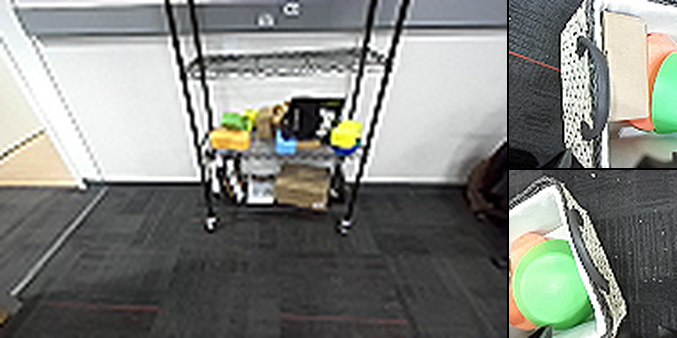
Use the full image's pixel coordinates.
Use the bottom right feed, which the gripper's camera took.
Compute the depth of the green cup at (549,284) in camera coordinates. 29.5 cm
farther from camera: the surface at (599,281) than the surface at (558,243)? no
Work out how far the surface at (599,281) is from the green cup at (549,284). 11.1 cm
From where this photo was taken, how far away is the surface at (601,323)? 22.2 cm
